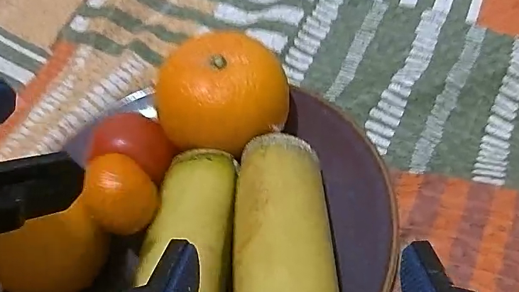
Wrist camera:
[request] What's the actual width across the small orange at (221, 89)? I need it in cm. Digits only.
[reply] 6.4
[request] Say how far the dark plate at (358, 191) is from the patchwork striped cloth at (488, 6). I need it in cm. Digits only.
[reply] 17.2
[request] Need the farther of the small orange at (221, 89) and the patchwork striped cloth from the camera.
[reply] patchwork striped cloth
